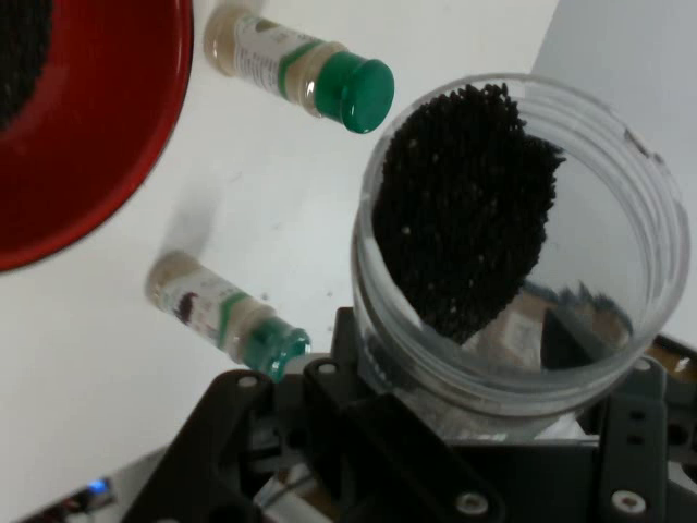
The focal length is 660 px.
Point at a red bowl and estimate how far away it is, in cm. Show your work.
Position in the image: (90, 133)
Opposite edges: (25, 106), (155, 159)
Size in the image = sqrt((155 - 25)^2 + (159 - 106)^2) = 140 px
Actual size ≈ 5.8 cm
Depth = focal length * actual size / size in the image = 660 * 5.8 / 140 = 27.3 cm
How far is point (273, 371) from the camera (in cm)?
36.2
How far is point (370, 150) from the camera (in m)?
0.55
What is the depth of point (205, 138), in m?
0.39
